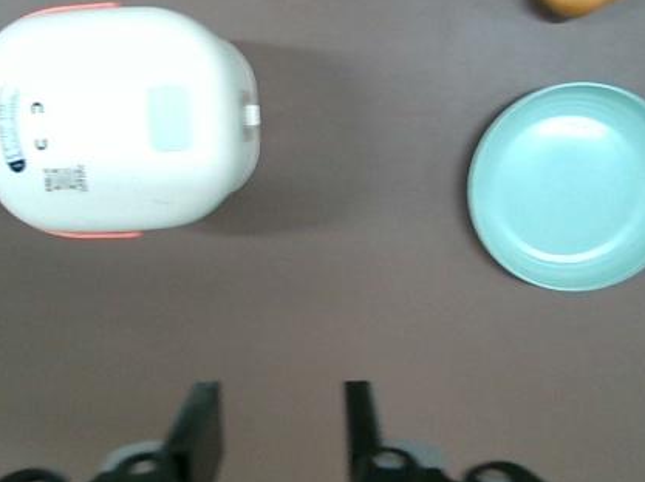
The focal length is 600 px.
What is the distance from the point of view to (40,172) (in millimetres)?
419

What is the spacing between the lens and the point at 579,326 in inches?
23.85

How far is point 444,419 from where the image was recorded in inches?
25.05

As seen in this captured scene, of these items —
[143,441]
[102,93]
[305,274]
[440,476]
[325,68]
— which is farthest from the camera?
[143,441]

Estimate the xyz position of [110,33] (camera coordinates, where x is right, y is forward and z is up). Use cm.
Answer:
(-14.6, 39.8, 14.3)

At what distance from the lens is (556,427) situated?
2.068ft

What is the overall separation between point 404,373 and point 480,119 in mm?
269

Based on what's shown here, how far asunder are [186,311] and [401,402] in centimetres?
24.3

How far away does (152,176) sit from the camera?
16.33 inches

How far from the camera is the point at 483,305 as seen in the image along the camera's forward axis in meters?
0.608

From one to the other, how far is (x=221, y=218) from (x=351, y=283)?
147 mm

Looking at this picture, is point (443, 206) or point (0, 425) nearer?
point (443, 206)

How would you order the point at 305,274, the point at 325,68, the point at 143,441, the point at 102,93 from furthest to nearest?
the point at 143,441
the point at 305,274
the point at 325,68
the point at 102,93

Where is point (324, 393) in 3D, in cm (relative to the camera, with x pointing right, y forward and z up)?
(0.2, 63.9, -15.8)

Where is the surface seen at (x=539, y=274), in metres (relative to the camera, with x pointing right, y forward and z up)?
(0.211, 0.582, -0.032)

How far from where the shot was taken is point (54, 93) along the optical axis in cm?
40.4

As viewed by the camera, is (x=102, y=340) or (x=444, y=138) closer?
(x=444, y=138)

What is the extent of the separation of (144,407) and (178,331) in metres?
0.095

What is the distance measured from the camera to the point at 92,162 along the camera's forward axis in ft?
1.359

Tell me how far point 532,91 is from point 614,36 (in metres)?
0.092

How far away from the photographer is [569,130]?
0.555 metres

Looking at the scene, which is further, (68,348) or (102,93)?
(68,348)

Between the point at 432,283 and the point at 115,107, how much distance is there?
0.351 metres
